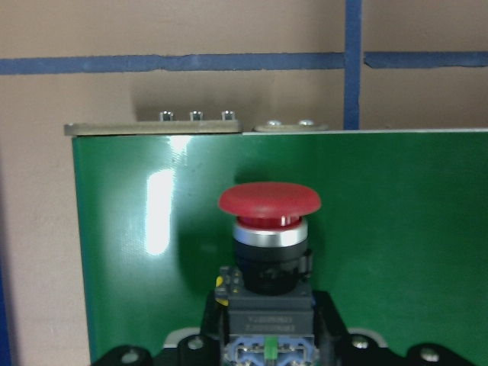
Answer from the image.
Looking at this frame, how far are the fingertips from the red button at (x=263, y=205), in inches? The red button at (x=263, y=205) is 2.2 inches away.
